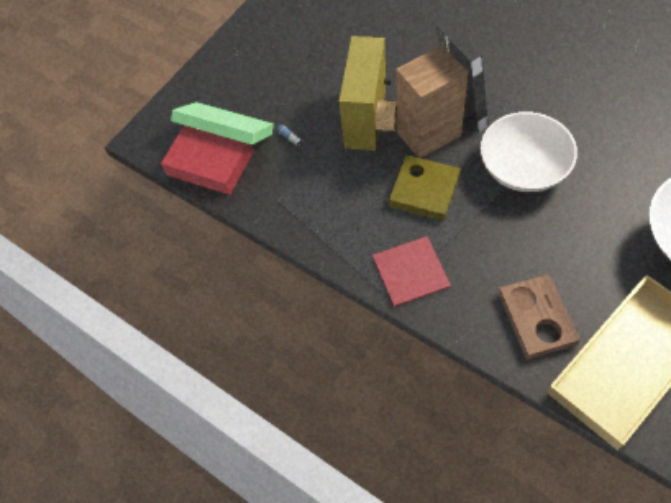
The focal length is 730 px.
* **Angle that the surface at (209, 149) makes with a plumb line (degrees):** 90
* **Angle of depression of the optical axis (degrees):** 62
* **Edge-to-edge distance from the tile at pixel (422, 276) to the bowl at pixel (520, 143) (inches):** 6
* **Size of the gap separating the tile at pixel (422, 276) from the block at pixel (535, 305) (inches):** 3
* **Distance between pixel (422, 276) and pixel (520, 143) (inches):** 12
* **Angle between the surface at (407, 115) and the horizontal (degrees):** 90
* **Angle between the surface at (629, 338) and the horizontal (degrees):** 0
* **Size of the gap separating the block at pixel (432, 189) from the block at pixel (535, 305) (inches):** 6
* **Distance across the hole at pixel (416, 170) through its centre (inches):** 1
